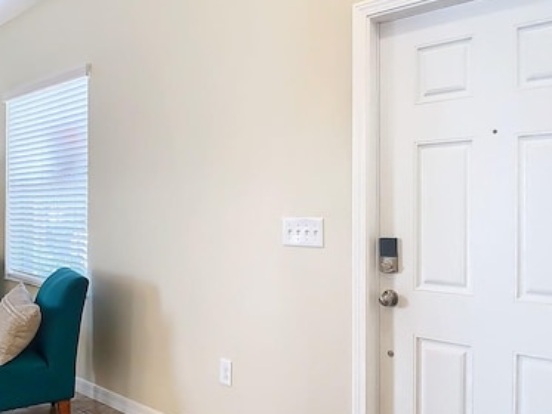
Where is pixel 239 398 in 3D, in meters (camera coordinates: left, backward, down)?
(0.18, -2.30, 0.91)

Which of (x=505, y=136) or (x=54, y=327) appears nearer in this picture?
(x=505, y=136)

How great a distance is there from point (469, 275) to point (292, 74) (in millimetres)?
1082

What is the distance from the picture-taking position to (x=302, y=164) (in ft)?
6.80

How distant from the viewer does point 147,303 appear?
2.75 m

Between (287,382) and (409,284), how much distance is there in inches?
27.9

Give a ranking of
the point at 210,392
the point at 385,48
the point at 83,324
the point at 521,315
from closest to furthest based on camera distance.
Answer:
1. the point at 521,315
2. the point at 385,48
3. the point at 210,392
4. the point at 83,324

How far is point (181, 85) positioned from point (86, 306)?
159 cm

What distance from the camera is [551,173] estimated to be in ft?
5.04

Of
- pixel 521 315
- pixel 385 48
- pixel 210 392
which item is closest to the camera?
pixel 521 315

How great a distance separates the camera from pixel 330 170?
77.9 inches

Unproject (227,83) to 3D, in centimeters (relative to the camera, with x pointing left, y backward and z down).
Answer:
(23, -236, -59)

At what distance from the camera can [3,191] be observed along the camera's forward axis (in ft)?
13.3

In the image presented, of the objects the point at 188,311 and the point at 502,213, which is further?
the point at 188,311

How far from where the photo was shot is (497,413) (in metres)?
1.63

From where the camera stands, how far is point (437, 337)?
5.78 feet

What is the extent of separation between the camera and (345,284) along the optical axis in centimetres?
192

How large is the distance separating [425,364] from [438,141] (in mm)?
817

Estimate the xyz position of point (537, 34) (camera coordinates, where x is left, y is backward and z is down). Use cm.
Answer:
(-83, -157, -54)

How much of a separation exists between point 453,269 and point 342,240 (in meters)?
0.43

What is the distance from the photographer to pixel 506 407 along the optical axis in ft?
5.29

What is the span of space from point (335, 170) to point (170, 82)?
3.84ft

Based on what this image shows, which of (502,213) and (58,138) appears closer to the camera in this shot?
(502,213)
